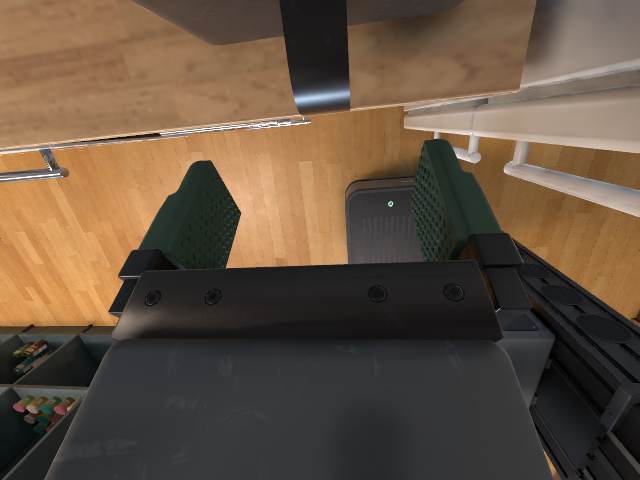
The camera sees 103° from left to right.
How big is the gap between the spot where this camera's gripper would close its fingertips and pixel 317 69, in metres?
0.077

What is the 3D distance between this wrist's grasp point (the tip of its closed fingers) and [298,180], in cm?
114.5

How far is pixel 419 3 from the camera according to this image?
7.86 inches

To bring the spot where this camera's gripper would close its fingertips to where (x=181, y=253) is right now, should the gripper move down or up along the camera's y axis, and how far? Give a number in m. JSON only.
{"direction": "down", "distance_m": 0.034}

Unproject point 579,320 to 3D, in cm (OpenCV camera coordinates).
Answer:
(43.6, 13.5, 42.9)

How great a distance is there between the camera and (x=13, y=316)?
1.867 m

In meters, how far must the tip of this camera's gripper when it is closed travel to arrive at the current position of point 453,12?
0.251

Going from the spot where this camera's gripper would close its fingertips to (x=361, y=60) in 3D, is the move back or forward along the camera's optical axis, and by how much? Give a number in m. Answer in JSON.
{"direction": "forward", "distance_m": 0.135}

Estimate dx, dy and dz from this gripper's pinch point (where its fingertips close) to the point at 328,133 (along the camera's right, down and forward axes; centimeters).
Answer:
(3.9, -44.5, 101.0)

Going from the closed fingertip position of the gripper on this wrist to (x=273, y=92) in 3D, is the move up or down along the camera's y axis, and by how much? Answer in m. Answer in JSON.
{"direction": "up", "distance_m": 0.135}

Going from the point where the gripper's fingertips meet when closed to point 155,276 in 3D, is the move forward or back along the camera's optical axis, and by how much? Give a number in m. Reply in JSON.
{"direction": "back", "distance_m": 0.053}

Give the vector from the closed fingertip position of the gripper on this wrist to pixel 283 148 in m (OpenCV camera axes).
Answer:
(-0.168, -0.395, 1.056)

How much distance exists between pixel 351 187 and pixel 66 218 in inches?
64.38

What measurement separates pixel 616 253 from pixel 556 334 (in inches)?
51.07

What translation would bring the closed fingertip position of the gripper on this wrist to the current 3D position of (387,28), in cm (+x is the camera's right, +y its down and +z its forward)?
(6.7, -17.8, 12.2)

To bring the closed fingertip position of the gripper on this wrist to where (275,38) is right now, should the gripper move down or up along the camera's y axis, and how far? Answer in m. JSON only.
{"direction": "up", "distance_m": 0.178}

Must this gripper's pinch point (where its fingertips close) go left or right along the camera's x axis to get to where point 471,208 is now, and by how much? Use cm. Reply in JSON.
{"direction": "right", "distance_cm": 5.0}

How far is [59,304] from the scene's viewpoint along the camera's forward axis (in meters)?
1.766

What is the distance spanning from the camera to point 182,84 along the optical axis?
290mm

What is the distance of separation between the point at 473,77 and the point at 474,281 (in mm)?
290
